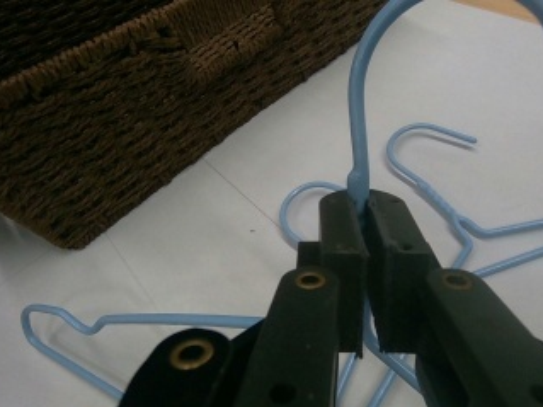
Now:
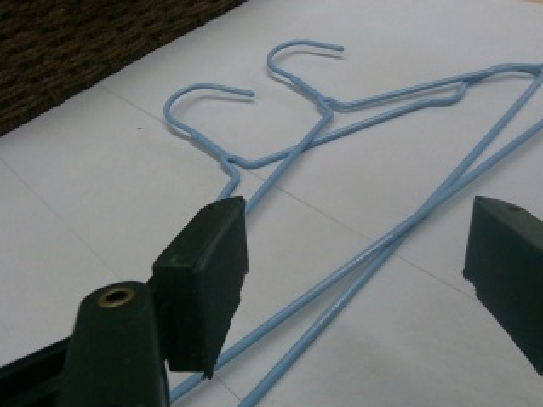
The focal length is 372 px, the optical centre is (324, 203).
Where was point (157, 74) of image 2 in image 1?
[263, 150]
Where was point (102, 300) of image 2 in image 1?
on the gripper
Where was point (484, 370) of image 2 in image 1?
out of view
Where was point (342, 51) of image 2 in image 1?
[475, 143]
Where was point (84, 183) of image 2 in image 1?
[202, 301]
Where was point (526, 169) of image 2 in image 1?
out of view
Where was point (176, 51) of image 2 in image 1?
[281, 119]
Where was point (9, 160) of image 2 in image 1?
[126, 257]
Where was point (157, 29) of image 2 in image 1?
[262, 93]
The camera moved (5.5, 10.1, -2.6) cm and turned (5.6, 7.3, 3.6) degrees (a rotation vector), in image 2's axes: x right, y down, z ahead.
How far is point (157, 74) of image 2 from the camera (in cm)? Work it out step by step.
In image 1: (263, 150)
Lens distortion: small
Without the rotation = (263, 150) rotated by (-5.6, -7.3, -3.6) degrees = (212, 191)
Disparity in y = 191 − 74 = 117 px
Pixels from centre = 191 − 203 = -12 px
Depth = (focal length × move down − pixels from centre × move ahead) / disparity = (372 × 10.1 − (-12) × (-2.6)) / 117 = (3757.2 − 31.2) / 117 = 3726 / 117 = 31.8 cm
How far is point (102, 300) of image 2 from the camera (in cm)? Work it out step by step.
In image 1: it moves with the camera, so can't triangulate
Estimated depth ≈ 6.5 cm
